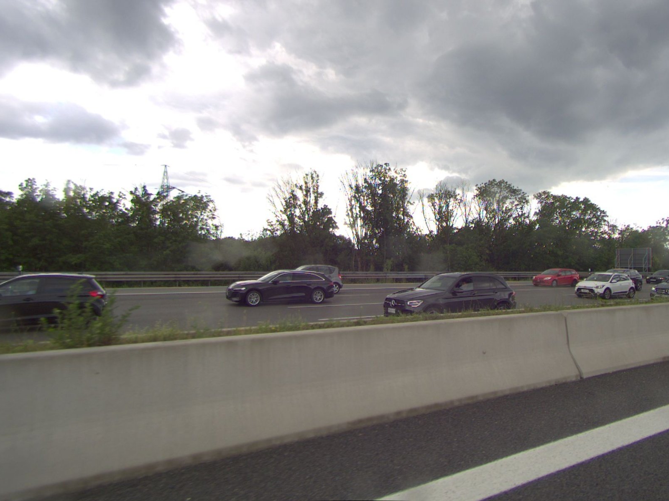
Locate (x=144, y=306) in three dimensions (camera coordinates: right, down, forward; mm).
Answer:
(-6973, 1971, 15651)

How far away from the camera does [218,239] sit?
77.6 metres

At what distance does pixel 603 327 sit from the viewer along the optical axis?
554 cm

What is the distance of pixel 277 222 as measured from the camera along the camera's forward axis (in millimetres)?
66190

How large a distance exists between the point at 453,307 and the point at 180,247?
64808 millimetres

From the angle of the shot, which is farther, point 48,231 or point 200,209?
point 200,209

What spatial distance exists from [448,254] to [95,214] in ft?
179

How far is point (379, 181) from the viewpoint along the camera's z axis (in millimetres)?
76350

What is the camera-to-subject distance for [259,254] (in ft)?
201

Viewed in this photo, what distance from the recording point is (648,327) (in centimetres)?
610

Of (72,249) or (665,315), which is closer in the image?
(665,315)

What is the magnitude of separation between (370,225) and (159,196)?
35748 mm

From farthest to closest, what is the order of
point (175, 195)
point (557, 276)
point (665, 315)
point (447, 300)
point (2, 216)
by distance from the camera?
point (175, 195)
point (2, 216)
point (557, 276)
point (447, 300)
point (665, 315)

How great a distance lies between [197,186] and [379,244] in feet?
106

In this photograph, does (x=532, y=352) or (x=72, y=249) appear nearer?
(x=532, y=352)

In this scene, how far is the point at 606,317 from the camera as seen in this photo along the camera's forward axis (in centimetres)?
565

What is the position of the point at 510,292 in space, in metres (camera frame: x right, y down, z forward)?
(4.23, 0.96, 9.61)

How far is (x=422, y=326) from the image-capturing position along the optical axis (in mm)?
4159

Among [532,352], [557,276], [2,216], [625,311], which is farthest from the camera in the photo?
[2,216]

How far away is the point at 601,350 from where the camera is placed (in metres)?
5.36

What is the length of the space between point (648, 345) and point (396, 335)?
4.57 meters

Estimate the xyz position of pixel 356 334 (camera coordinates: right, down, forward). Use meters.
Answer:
(0.20, 0.74, 3.79)

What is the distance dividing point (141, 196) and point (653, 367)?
6235 centimetres
